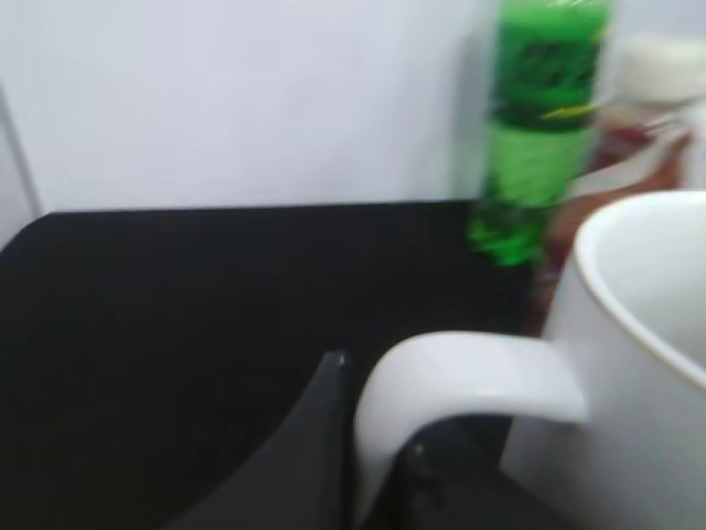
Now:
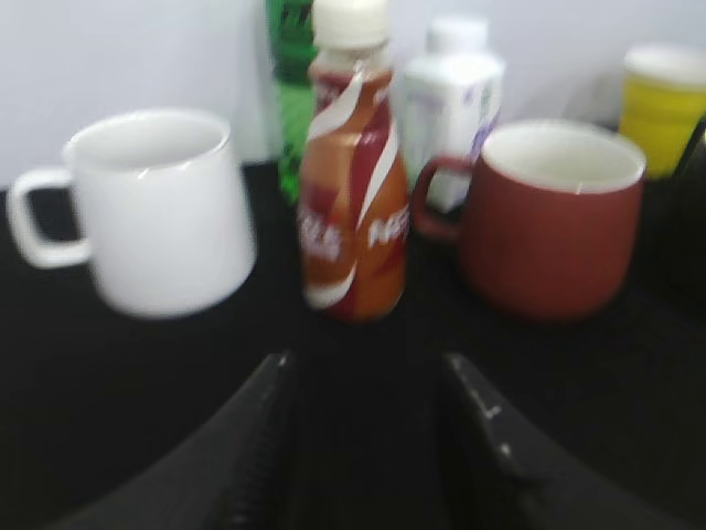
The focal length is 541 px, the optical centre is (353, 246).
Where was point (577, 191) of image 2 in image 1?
out of view
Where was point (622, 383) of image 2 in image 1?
out of view
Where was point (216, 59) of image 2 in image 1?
[415, 94]
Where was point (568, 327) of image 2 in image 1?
out of view
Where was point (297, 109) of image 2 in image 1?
[514, 154]
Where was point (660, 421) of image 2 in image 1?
out of view
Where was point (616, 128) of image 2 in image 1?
out of view
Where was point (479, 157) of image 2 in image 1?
out of view
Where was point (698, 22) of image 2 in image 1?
out of view
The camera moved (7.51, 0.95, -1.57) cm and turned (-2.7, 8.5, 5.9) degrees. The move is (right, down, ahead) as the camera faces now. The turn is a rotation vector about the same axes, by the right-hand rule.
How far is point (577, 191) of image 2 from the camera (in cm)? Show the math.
Same point in image 1: out of view, so can't triangulate
Depth by eye ~ 24.7 cm
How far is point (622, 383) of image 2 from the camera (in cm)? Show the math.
Same point in image 1: out of view, so can't triangulate
Depth by eye ~ 25.3 cm
